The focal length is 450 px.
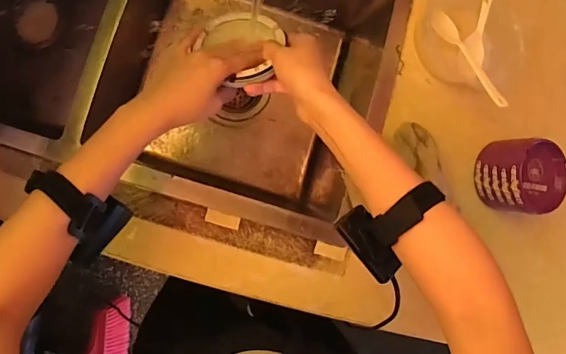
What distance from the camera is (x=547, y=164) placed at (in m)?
0.501

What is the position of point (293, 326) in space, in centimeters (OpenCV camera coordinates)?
(1.4, 16.2, 47.3)

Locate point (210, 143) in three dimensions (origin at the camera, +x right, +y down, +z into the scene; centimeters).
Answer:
(-11.4, -5.3, 70.2)

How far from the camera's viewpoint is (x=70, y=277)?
1.338m

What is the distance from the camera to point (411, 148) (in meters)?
0.498

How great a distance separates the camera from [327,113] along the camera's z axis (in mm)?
381

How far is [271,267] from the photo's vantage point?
1.731 ft

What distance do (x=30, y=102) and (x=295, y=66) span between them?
475mm

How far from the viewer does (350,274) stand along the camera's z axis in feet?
1.752

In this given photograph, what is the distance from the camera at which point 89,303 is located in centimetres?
136.2

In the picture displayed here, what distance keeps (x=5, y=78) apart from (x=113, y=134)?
45.9cm

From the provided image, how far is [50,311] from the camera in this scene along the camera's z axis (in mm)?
1338

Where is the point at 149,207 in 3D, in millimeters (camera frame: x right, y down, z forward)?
(-152, 34, 502)

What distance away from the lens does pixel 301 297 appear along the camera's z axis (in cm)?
52.5
